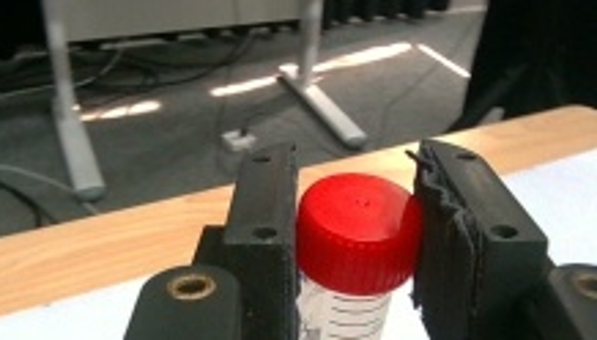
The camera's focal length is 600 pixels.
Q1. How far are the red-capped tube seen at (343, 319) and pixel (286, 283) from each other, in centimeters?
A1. 2.0 cm

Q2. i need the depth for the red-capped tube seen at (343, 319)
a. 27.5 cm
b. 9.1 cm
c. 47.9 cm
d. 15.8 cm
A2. b

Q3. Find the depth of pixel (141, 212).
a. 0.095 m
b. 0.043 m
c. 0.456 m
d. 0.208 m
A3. c

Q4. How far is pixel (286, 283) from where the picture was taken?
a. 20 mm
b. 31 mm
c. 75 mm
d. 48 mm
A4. c

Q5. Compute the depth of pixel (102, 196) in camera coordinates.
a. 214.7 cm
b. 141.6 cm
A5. b

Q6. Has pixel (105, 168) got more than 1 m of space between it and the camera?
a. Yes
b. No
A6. a

